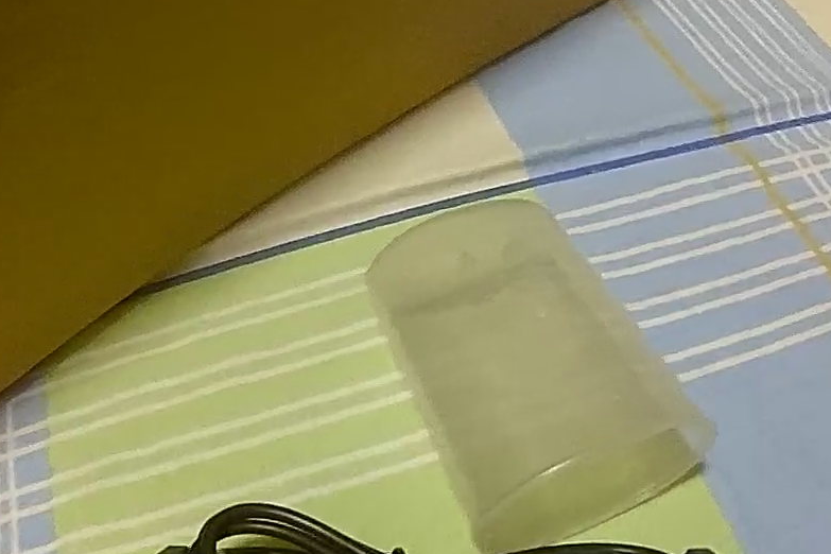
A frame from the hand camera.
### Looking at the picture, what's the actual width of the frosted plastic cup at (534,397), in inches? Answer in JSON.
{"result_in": 2.1}

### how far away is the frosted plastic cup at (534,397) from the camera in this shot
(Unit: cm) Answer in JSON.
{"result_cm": 17.4}

